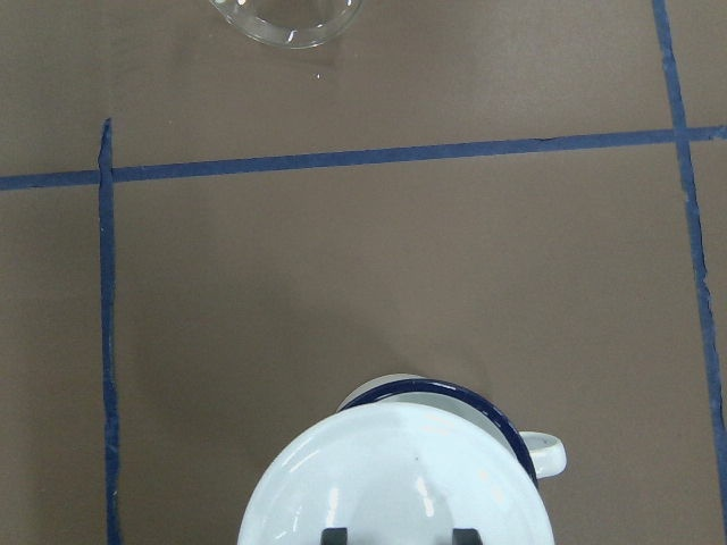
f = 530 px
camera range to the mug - 0.263 m
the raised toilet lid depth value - not in view
